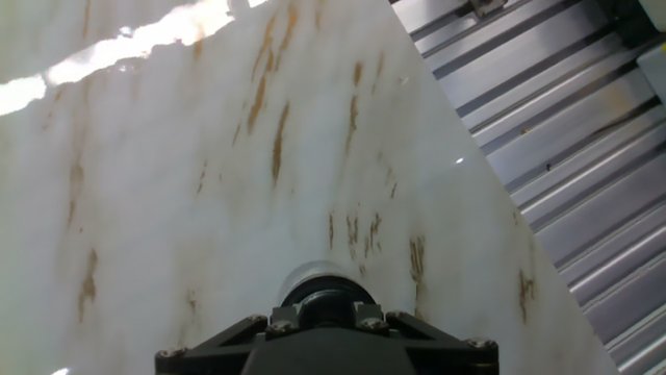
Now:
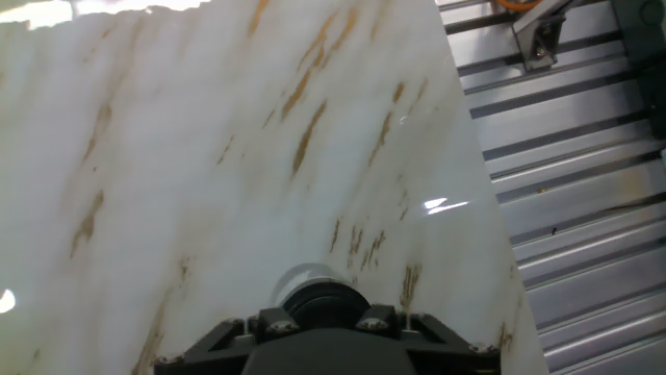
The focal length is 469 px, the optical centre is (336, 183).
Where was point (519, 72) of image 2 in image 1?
[473, 20]
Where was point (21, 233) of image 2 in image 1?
[29, 309]
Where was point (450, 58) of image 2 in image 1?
[400, 26]
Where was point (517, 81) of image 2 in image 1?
[474, 30]
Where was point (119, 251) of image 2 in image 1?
[126, 301]
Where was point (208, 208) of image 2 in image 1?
[201, 237]
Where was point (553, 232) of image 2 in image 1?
[548, 168]
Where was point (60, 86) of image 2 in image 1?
[28, 159]
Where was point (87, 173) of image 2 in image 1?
[76, 235]
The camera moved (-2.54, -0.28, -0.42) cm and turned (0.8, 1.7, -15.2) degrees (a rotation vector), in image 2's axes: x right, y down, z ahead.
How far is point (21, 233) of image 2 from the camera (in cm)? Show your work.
Same point in image 1: (29, 309)
Lens distortion: small
Corrected for the turn = (29, 309) rotated by (-0.8, -1.7, 15.2) degrees = (-16, 230)
Disparity in x = -16 - 21 = -37 px
Pixels from centre = -16 - 336 = -352 px
Depth = (focal length * move right - pixels from centre * move ahead) / disparity = (469 * (-2.54) - (-352) * (-0.42)) / (-37) = (-1191.26 - 147.84) / (-37) = -1339.1 / (-37) = 36.2 cm
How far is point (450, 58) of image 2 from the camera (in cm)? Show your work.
Same point in image 1: (400, 26)
Lens distortion: small
Corrected for the turn = (400, 26) rotated by (-0.8, -1.7, 15.2) degrees = (423, 54)
Disparity in x = 423 - 450 = -27 px
Pixels from centre = 423 - 336 = 87 px
Depth = (focal length * move right - pixels from centre * move ahead) / disparity = (469 * (-2.54) - 87 * (-0.42)) / (-27) = (-1191.26 - (-36.54)) / (-27) = -1154.72 / (-27) = 42.8 cm
